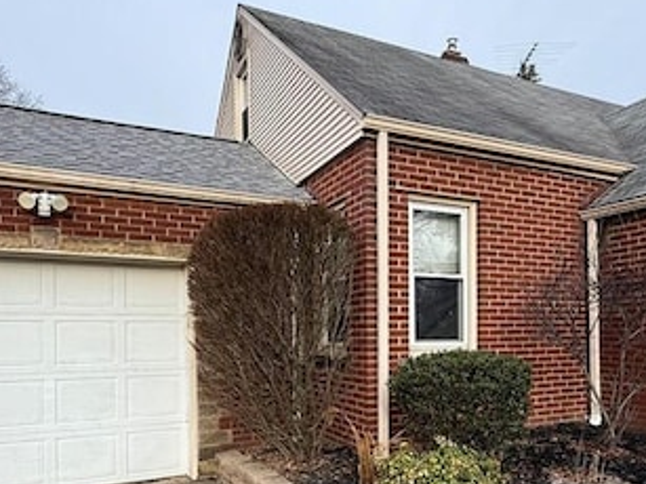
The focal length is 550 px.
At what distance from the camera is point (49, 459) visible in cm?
517

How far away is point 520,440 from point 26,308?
4.91m

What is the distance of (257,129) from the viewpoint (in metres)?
8.74

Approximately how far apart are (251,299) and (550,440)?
348cm

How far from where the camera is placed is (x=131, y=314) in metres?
5.68

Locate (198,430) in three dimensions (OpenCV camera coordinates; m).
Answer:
(-1.29, 2.00, 5.58)

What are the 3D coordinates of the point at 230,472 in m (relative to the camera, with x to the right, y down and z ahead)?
(-0.91, 2.29, 5.17)

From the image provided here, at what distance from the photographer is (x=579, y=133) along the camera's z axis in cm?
774

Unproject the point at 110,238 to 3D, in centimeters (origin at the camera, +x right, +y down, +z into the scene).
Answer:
(-205, 3, 557)

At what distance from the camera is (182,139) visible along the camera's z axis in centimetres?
781

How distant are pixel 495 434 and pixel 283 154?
466 centimetres

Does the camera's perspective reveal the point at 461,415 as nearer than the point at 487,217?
Yes

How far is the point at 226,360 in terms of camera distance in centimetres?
508

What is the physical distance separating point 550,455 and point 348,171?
11.6ft

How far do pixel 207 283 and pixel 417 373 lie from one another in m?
2.12

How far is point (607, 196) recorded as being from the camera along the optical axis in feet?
21.4

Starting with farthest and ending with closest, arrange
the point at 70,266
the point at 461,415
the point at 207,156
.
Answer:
the point at 207,156, the point at 70,266, the point at 461,415

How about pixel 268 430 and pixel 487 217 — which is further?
pixel 487 217

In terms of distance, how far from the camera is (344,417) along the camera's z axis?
562 centimetres

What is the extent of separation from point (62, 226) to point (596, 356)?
599cm

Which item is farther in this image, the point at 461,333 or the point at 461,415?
the point at 461,333

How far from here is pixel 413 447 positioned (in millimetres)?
5187

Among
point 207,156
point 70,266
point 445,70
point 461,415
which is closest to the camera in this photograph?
point 461,415
